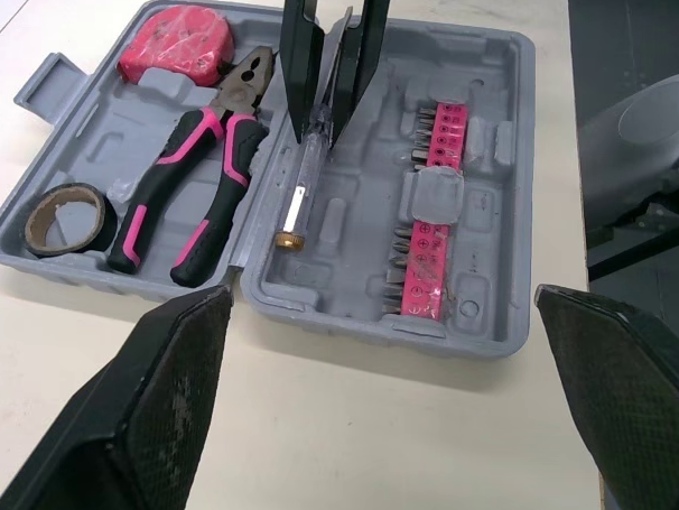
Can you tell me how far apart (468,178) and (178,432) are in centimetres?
18.5

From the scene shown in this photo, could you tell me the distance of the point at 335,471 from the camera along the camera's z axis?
16.3 centimetres

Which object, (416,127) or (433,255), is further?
(416,127)

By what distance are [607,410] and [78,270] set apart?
20.2 centimetres

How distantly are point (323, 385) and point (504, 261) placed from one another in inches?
3.74

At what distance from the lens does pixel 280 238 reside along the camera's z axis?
193mm

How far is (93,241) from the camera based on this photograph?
0.681 feet

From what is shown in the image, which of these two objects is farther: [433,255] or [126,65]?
[126,65]

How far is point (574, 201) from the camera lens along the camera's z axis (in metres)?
0.216

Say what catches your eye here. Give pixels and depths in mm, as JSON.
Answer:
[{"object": "tool case", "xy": [356, 210], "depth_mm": 212}, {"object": "pink bit holders", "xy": [426, 267], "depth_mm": 187}, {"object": "pliers", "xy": [219, 216], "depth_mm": 205}]

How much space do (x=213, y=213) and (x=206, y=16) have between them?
148 millimetres

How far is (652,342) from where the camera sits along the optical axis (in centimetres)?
6.5

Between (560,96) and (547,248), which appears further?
(560,96)

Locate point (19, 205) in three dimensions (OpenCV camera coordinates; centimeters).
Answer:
(-15.4, -2.4, 21.3)

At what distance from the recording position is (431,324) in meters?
0.174

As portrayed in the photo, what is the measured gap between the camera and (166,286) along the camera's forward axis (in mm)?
189

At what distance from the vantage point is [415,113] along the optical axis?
236mm

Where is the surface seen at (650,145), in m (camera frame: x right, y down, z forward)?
(0.231, -0.082, 0.317)
